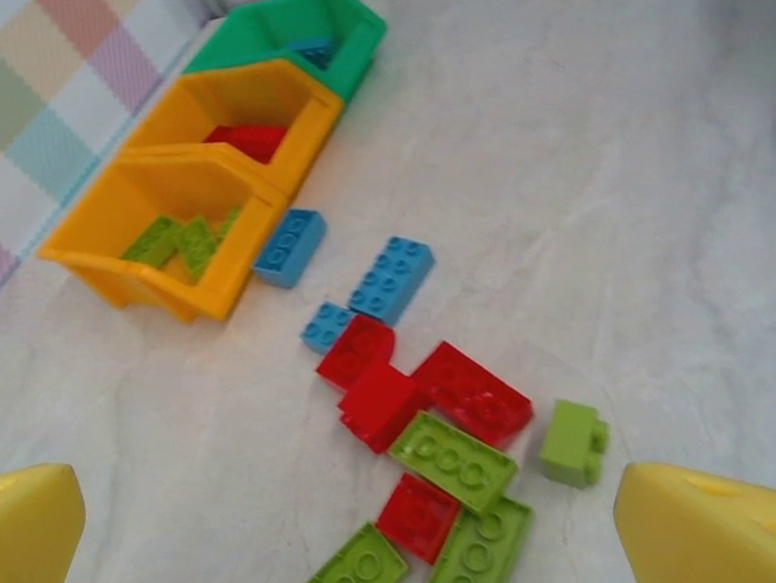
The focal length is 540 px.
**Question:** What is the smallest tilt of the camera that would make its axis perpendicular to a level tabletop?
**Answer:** 40°

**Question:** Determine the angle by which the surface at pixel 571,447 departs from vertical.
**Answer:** 88°

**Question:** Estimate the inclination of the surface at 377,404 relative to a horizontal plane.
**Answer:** 2°

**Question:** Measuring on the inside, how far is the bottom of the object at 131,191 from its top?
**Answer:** 0.075 m

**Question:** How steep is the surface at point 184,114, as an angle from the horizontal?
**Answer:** 85°

